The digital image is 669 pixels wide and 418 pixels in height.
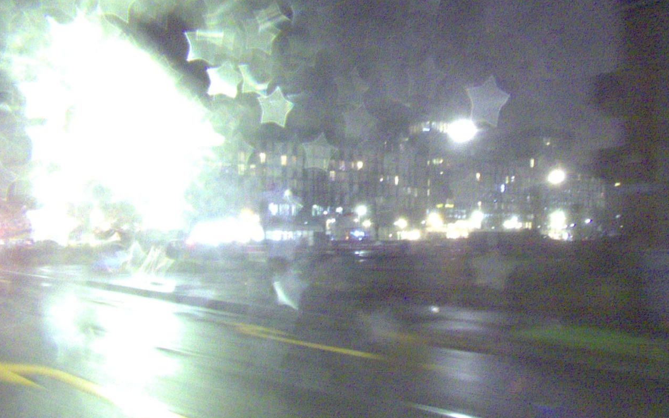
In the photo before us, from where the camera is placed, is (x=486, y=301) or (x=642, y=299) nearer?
(x=642, y=299)

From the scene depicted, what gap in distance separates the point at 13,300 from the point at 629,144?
19.9 meters

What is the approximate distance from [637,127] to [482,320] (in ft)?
39.3

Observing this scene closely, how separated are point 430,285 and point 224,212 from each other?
62332 millimetres

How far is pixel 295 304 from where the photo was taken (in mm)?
11071

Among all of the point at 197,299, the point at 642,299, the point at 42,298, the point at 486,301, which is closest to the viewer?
the point at 642,299

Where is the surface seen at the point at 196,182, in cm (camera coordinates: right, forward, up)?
(-1801, 6825, 336)

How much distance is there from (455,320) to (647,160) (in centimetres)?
1163

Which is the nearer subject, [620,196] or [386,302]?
[386,302]

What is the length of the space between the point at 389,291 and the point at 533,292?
10.9 ft

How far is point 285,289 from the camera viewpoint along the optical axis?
14.7 metres

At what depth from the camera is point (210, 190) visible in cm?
6755

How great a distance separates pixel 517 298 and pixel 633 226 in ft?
34.9

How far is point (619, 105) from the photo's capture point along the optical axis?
19399 mm

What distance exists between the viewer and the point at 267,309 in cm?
1022

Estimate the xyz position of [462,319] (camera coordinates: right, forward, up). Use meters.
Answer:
(2.70, 11.28, -2.29)

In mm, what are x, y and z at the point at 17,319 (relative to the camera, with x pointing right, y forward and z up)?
(-5751, 9255, -1957)

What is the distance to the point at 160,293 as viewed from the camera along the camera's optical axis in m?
13.1

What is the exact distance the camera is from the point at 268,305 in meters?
10.8

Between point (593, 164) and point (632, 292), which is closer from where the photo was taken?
point (632, 292)

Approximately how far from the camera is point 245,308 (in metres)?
10.4

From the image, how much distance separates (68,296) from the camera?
13608 millimetres

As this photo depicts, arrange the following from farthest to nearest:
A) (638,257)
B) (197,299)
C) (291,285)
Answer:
(638,257), (291,285), (197,299)
